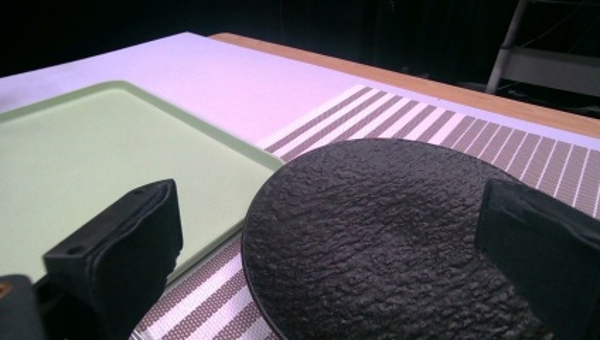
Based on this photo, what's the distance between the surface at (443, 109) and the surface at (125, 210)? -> 38.1 centimetres
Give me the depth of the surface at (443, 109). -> 37.3 centimetres
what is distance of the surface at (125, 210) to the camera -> 7.1 centimetres
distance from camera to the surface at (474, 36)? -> 155.4 centimetres
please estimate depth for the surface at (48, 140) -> 34.7 centimetres
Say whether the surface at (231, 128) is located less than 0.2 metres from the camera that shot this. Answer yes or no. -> no
